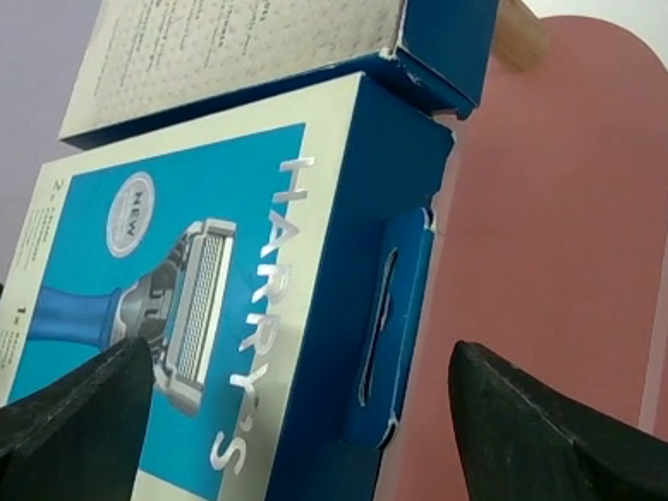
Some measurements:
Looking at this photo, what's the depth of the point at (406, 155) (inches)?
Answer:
6.2
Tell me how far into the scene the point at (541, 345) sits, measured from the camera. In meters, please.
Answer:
0.322
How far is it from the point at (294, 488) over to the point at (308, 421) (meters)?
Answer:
0.014
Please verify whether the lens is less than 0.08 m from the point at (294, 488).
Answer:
no
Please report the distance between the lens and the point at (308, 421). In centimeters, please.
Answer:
14.0
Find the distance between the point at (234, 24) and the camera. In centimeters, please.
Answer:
20.1
